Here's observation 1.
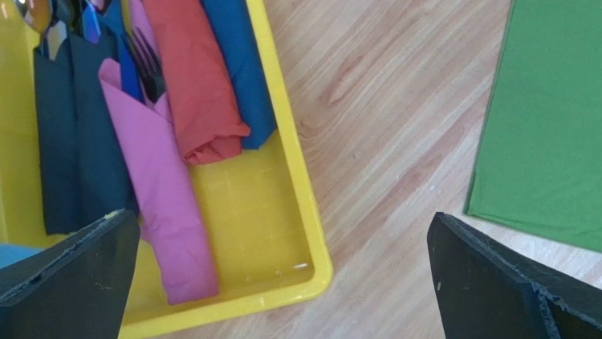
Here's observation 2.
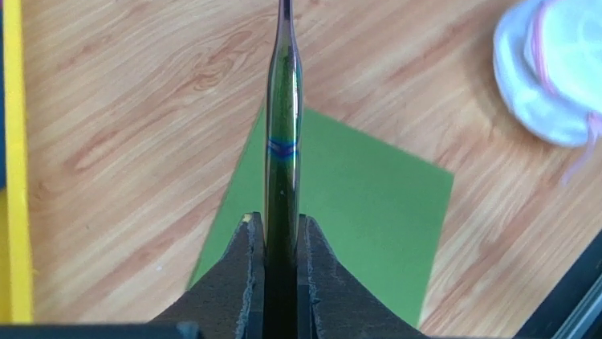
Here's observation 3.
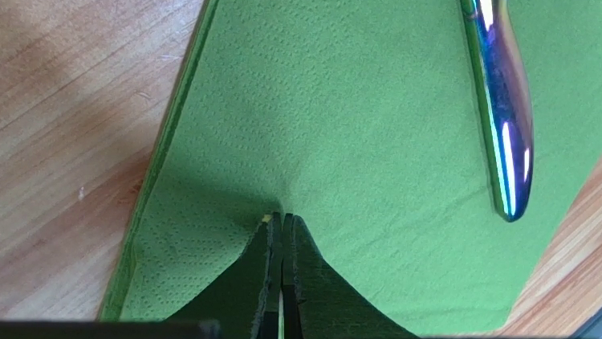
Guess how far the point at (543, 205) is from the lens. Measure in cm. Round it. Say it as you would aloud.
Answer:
Twenty-three centimetres
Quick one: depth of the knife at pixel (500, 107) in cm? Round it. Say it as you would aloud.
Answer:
Seventeen centimetres
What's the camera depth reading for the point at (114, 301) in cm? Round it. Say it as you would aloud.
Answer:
Fourteen centimetres
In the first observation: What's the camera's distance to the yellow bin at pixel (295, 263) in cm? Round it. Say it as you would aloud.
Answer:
Forty-one centimetres
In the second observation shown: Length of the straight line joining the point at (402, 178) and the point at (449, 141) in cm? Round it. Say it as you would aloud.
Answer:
Seven centimetres
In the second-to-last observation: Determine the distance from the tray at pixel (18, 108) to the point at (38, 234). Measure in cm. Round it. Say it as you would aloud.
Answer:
Ten centimetres
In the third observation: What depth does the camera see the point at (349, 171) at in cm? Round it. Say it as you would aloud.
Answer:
Sixteen centimetres
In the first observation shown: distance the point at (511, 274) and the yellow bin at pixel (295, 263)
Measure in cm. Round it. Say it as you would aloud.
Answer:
Thirty-two centimetres
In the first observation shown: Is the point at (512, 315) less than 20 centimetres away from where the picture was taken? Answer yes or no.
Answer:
Yes
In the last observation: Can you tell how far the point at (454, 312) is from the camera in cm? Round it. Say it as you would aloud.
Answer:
Twenty-three centimetres
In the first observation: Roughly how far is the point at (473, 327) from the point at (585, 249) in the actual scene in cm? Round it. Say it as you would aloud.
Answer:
Thirty-two centimetres
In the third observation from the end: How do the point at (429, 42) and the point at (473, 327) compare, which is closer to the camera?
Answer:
The point at (473, 327)
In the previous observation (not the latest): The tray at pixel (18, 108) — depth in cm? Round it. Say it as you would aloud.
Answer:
Thirty-six centimetres
